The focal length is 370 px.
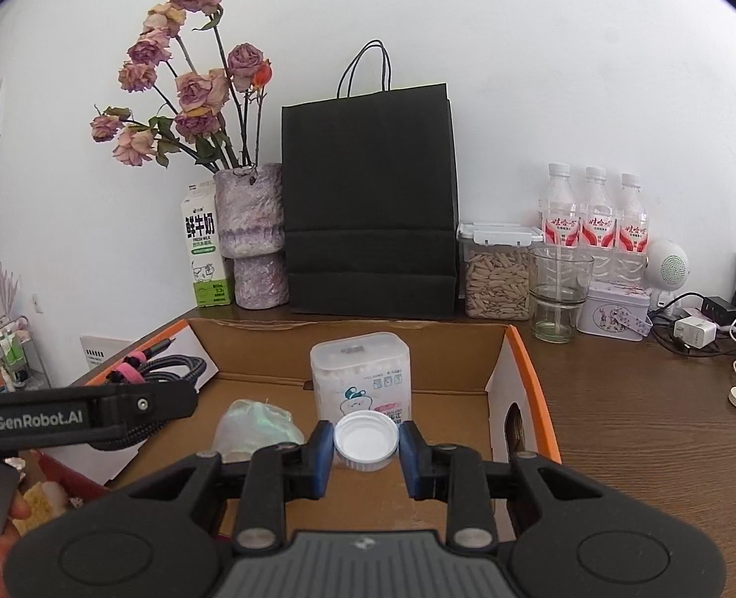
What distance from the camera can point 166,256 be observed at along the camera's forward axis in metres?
0.771

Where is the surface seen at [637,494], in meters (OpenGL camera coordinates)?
(0.189, -0.128, -0.177)

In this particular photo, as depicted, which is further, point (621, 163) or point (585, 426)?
point (621, 163)

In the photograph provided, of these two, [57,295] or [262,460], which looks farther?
[57,295]

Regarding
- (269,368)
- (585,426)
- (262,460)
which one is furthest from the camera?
(269,368)

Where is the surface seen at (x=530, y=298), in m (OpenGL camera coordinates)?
(0.205, 0.005, -0.434)

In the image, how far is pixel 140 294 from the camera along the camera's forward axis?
2.758 ft

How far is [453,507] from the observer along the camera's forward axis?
0.203ft

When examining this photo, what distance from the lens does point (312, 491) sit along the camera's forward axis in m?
0.085

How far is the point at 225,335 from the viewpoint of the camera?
0.358 meters

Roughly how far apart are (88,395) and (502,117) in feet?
1.954

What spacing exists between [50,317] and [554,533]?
1.655 m

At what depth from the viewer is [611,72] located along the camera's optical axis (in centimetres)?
41.2

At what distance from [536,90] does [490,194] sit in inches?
7.64

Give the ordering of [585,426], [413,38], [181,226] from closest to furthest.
[585,426] < [413,38] < [181,226]

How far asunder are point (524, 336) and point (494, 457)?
24.2cm

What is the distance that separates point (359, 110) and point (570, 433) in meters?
0.462

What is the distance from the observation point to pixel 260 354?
0.355 meters

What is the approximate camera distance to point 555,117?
471 millimetres

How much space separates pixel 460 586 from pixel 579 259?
423mm

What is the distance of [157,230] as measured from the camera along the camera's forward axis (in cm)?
75.7

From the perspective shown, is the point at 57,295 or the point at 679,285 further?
the point at 57,295

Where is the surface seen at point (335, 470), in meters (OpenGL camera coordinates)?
(-0.023, -0.119, -0.238)
